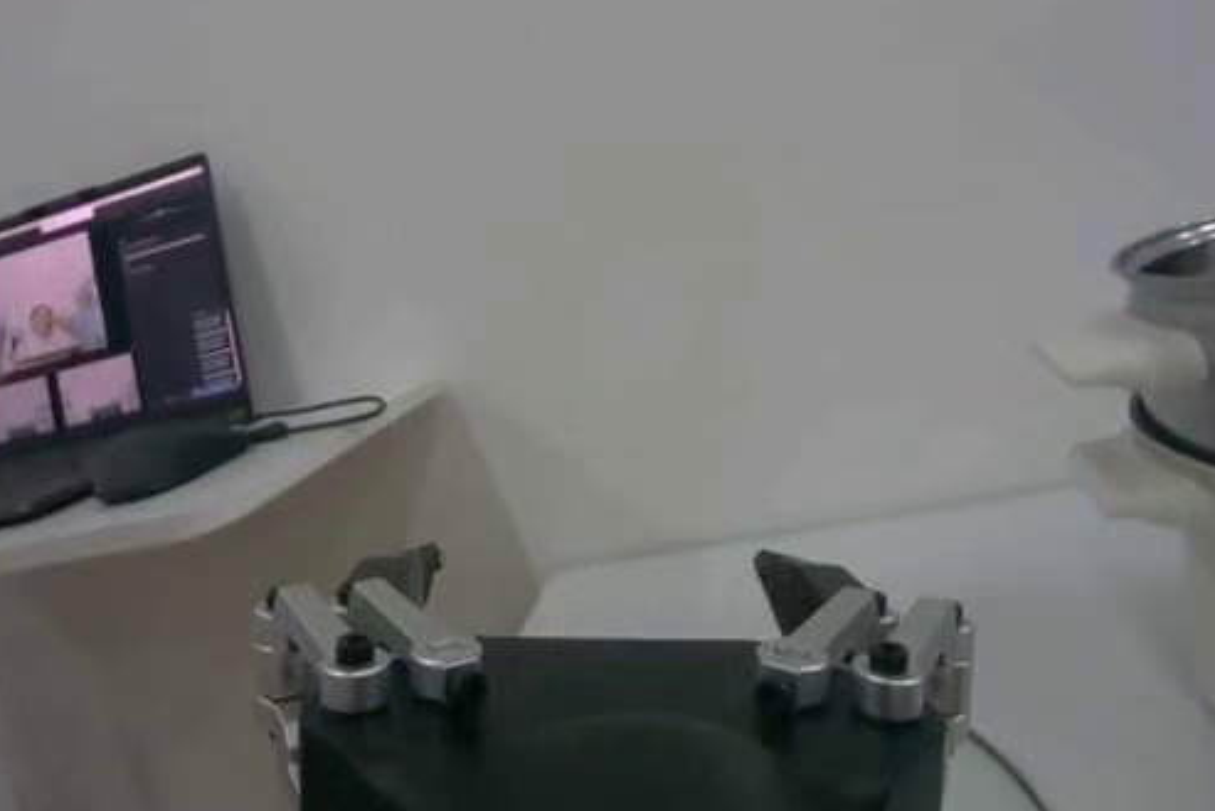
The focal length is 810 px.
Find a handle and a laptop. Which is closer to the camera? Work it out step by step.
Handle: at (1132, 356), depth ≈ 31.7 cm
Laptop: at (85, 284), depth ≈ 80.2 cm
Depths: 31.7 < 80.2
Closer to the camera: handle
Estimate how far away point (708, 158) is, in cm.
67.5
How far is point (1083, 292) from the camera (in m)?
0.625
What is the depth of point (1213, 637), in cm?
35.7
